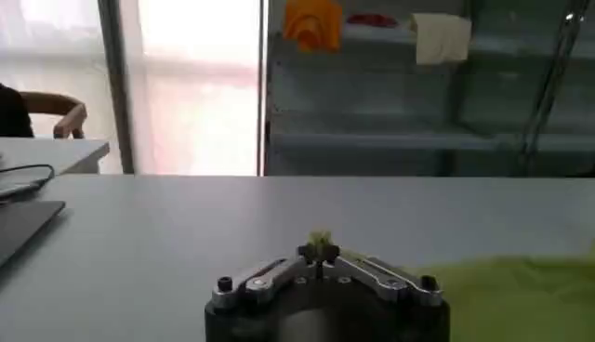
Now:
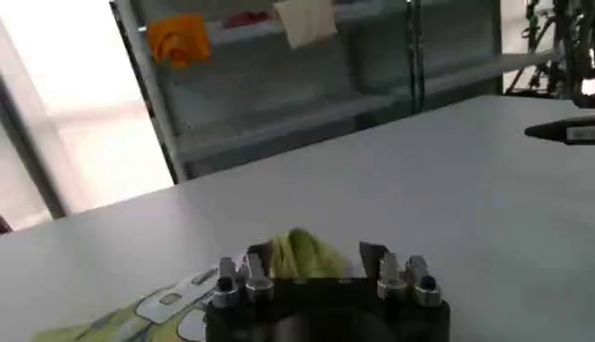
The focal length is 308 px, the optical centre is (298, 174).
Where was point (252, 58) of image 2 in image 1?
[359, 60]
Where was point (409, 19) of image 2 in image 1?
[554, 66]
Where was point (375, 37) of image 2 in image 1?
[488, 75]
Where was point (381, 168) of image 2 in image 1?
[573, 235]
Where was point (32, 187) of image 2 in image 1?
[111, 122]
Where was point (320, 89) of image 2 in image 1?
[413, 111]
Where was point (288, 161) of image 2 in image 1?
[436, 187]
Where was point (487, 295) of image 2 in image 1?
out of view
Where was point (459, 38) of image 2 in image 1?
[573, 99]
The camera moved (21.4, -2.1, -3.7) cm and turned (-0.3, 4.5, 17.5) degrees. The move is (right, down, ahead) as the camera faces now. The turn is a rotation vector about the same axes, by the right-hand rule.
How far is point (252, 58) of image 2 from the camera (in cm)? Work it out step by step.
Match in image 1: (359, 60)
Lens distortion: small
Without the rotation = (359, 60) rotated by (0.3, -4.5, -17.5) degrees = (298, 50)
Shift in x = 298 - 252 = 46 px
Pixels from centre = 298 - 298 = 0 px
Depth = (focal length * move right - pixels from centre * move ahead) / shift = (308 * 21.4 - 0 * (-3.7)) / 46 = (6591.2 - 0) / 46 = 6591.2 / 46 = 143.3 cm
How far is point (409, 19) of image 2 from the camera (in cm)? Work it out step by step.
Match in image 1: (554, 66)
Lens distortion: small
Without the rotation = (554, 66) rotated by (0.3, -4.5, -17.5) degrees = (475, 5)
Shift in x = 475 - 409 = 66 px
Pixels from centre = 475 - 298 = 177 px
Depth = (focal length * move right - pixels from centre * move ahead) / shift = (308 * 21.4 - 177 * (-3.7)) / 66 = (6591.2 - (-654.9)) / 66 = 7246.1 / 66 = 109.8 cm
